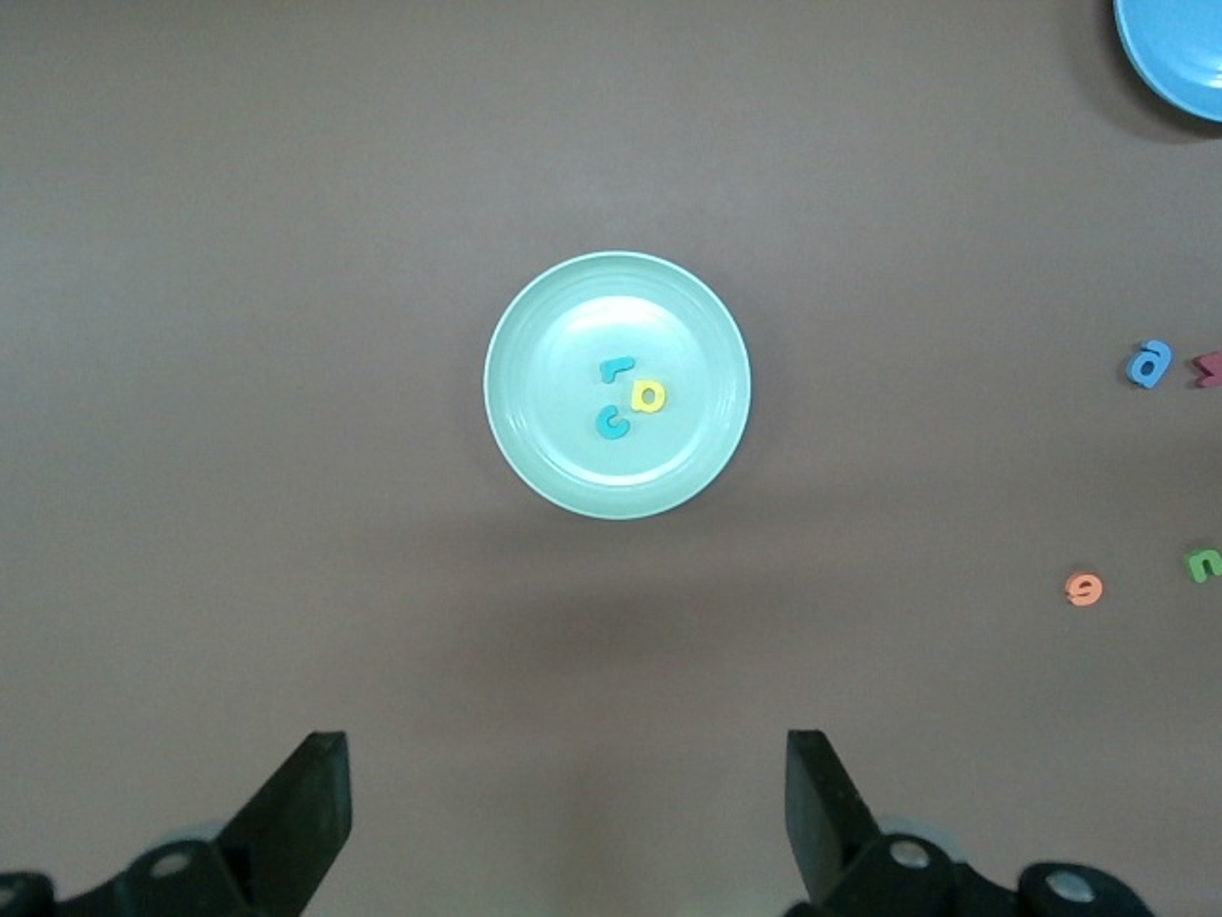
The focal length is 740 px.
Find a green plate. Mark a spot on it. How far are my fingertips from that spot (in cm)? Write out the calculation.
Where the fingertips would meet: at (570, 746), depth ≈ 16.4 cm
Green plate: at (552, 447), depth ≈ 57.2 cm
Forward = object depth - fingertip depth = 57.2 - 16.4 = 40.8 cm
Right of the fingertips ≈ -3.9 cm
Down from the fingertips ≈ -7.7 cm
Straight-line distance = sqrt(forward^2 + right^2 + down^2) = sqrt(40.8^2 + (-3.9)^2 + (-7.7)^2) = 41.7 cm
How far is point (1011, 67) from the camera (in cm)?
52.6
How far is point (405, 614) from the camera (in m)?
0.61
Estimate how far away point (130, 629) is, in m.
0.62
